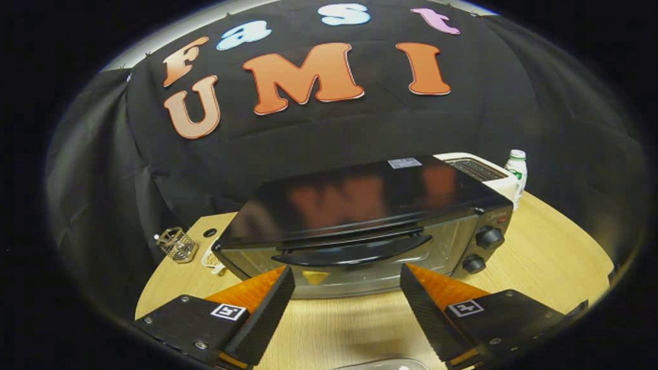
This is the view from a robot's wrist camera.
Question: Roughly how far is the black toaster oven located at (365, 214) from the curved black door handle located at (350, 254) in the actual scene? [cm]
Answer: ~6.1 cm

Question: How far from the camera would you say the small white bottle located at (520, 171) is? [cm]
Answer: ~36.3 cm

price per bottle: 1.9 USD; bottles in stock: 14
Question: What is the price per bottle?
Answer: The price per bottle is 1.9 USD.

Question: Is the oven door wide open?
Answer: No, it's closed.

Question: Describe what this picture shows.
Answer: A two-fingered gripper with black and orange jaws faces a black toaster oven on a wooden table, with colourful letters on a dark cloth backdrop behind it.

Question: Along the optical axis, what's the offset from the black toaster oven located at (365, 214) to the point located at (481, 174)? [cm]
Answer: ~16.0 cm

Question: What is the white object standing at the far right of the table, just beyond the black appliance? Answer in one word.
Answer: Bottle

